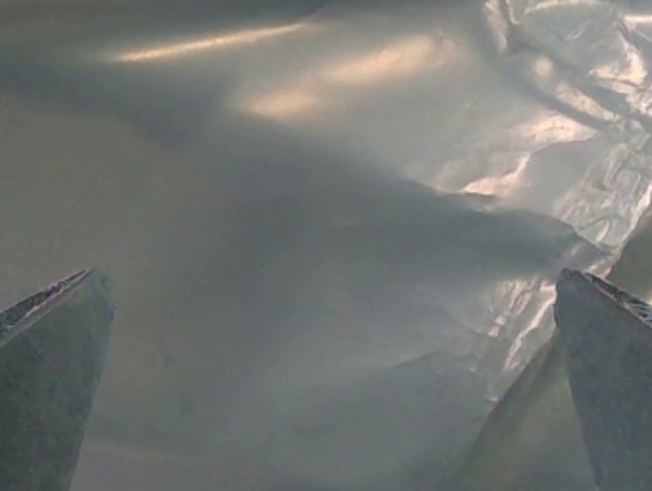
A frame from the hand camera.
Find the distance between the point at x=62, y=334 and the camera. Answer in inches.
5.0 in
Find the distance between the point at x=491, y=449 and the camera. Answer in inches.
13.9 in
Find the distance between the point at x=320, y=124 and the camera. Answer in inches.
10.8 in
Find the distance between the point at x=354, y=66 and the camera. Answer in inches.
10.6 in
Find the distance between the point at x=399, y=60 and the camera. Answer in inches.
10.7 in
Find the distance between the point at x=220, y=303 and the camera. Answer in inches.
11.5 in
